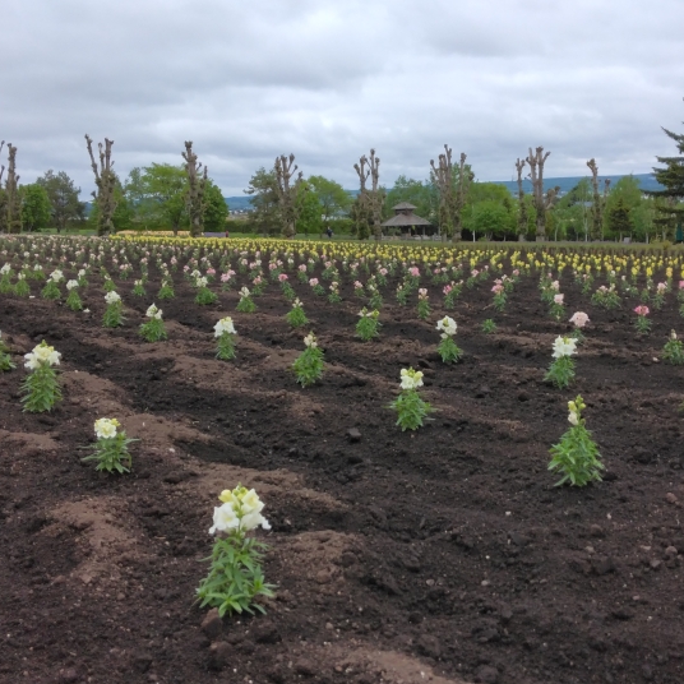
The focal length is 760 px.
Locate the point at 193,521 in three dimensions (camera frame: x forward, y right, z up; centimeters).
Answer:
(523, -101, -123)

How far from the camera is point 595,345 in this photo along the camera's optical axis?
11.0m

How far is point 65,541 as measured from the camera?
4.94m

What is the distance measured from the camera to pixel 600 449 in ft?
21.5

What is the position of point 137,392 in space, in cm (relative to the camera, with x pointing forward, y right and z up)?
(881, -234, -58)

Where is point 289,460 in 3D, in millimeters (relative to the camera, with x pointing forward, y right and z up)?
(6697, -461, -1043)

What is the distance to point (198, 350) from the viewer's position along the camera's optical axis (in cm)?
1061

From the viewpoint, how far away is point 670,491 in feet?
18.2

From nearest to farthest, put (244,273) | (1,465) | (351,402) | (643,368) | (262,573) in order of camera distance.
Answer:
(262,573) → (1,465) → (351,402) → (643,368) → (244,273)

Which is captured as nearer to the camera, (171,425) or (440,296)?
(171,425)

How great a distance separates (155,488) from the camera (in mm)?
5770

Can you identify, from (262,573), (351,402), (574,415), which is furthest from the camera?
(351,402)

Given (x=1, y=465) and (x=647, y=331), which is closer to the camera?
(x=1, y=465)

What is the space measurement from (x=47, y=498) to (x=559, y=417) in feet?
15.7

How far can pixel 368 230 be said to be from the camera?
7203cm

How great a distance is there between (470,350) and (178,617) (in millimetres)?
7596

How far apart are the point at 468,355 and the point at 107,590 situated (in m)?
7.00

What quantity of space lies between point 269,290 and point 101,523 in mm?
14171

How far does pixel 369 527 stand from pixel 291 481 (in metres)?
0.90

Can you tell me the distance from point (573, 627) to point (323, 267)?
69.0ft

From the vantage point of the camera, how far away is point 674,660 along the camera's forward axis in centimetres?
368

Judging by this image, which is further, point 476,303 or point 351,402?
point 476,303

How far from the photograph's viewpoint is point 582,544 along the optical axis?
4862mm
